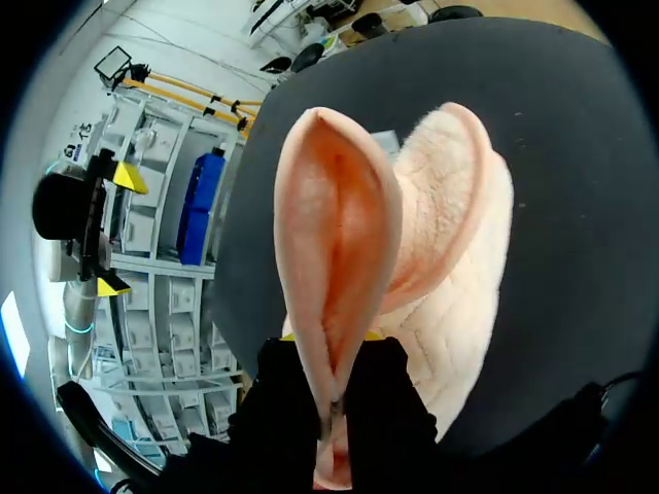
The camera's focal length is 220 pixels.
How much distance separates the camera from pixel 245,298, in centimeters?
38.3
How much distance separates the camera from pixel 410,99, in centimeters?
20.0
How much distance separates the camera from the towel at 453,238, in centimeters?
14.8
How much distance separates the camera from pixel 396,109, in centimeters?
21.1
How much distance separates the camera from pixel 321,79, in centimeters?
32.0
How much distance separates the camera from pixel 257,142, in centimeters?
44.6
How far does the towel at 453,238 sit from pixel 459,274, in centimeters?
2.9
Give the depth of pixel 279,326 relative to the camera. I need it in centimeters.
30.0
